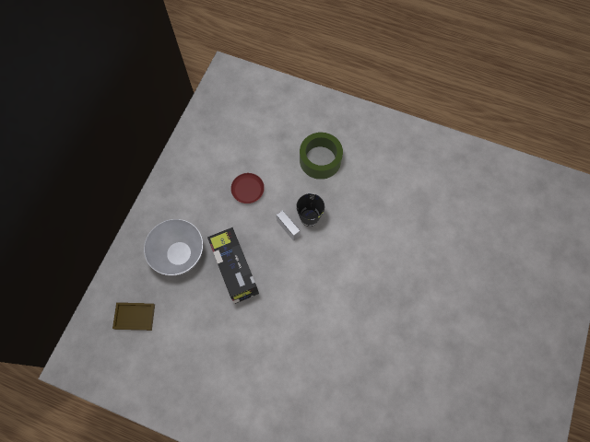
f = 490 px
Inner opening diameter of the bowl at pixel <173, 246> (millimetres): 128
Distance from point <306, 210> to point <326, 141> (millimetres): 181
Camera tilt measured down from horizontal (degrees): 70
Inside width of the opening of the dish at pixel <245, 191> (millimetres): 79
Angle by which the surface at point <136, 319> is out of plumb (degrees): 90
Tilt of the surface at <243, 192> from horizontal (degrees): 0
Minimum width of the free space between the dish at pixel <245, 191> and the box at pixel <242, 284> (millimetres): 84
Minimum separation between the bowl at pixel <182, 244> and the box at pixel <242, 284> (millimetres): 13
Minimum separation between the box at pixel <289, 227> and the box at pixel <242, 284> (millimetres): 104
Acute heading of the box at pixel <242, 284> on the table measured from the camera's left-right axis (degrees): 67
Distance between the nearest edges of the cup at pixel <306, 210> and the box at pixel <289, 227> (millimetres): 19
